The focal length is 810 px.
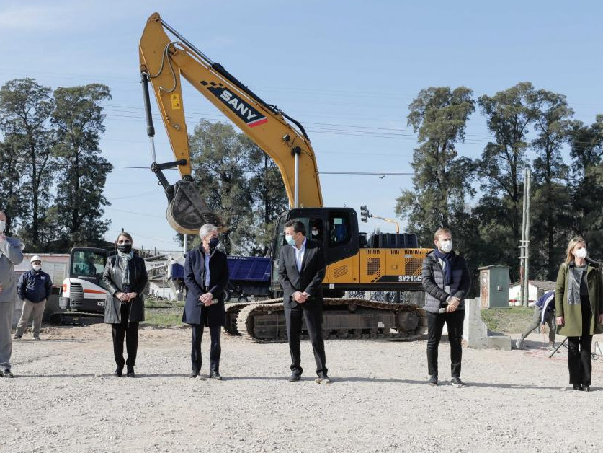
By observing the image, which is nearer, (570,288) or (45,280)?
(570,288)

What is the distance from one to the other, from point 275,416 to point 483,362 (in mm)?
6241

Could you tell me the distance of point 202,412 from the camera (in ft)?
22.2

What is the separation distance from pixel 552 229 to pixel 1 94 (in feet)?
120

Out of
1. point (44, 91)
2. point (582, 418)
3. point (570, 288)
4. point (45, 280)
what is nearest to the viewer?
point (582, 418)

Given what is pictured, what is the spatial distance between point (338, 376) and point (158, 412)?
332 cm

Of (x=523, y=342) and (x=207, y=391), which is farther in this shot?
(x=523, y=342)

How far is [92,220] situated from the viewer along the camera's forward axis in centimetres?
5114

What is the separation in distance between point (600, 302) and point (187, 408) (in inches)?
183

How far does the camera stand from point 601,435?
6.11m

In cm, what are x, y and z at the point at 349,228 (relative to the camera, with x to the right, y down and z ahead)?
(97, 4, 1649)

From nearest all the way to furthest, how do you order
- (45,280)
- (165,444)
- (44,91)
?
(165,444), (45,280), (44,91)

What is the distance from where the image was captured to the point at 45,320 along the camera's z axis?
22167 millimetres

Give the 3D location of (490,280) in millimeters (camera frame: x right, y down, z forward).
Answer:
(8019, 2282, 34860)

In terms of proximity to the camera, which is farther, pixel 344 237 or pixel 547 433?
pixel 344 237

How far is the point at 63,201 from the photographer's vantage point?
50.5 m

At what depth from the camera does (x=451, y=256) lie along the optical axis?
361 inches

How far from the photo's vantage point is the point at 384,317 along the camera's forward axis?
657 inches

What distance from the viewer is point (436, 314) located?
9.05 metres

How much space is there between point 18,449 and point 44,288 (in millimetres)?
11050

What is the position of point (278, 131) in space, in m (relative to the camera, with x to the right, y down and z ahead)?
(-0.51, -2.07, 17.77)

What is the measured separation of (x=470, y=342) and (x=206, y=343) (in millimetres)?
4832

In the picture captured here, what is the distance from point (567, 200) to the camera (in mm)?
53279
